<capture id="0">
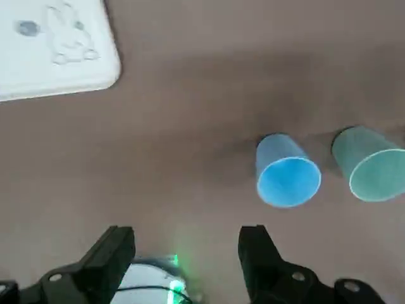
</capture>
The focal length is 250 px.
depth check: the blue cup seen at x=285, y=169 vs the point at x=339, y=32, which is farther The blue cup seen at x=285, y=169.
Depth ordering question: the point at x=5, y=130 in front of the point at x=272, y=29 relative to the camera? No.
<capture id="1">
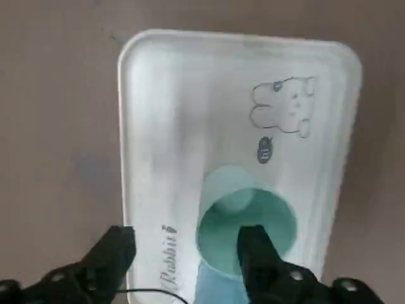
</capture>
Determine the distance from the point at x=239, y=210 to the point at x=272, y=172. 54 mm.
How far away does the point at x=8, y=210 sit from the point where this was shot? 246 mm.
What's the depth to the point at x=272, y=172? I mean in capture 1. 255 mm.
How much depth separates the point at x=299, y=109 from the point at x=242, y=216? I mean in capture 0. 108 mm.
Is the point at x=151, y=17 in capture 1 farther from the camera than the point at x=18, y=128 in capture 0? No.
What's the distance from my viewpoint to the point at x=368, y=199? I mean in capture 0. 309 mm.
